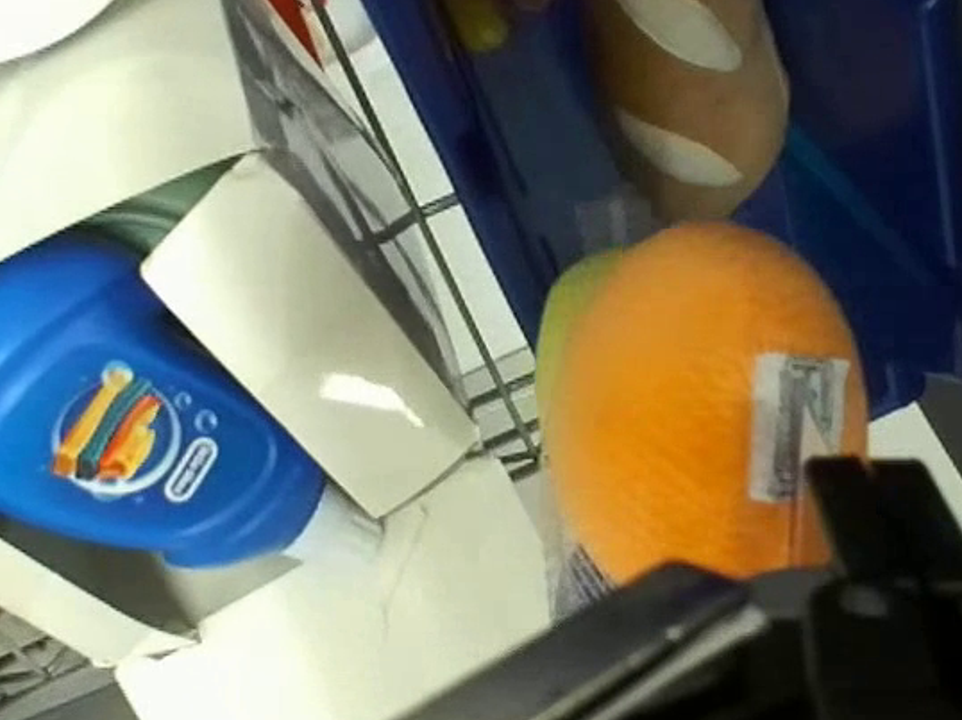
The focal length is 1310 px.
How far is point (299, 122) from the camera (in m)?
0.359
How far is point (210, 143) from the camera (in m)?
0.297
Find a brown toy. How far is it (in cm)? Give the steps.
Pixel: (678, 27)
Edges: (591, 45), (763, 10)
Size in pixels = sqrt((763 - 591)^2 + (45 - 10)^2) = 176 px
Physical size: about 5.4 cm
Distance = focal length * physical size / size in pixels = 1310 * 5.4 / 176 = 40.2 cm
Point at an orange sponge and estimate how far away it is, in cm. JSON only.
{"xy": [701, 470], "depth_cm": 18.5}
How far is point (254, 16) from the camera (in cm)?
37.9
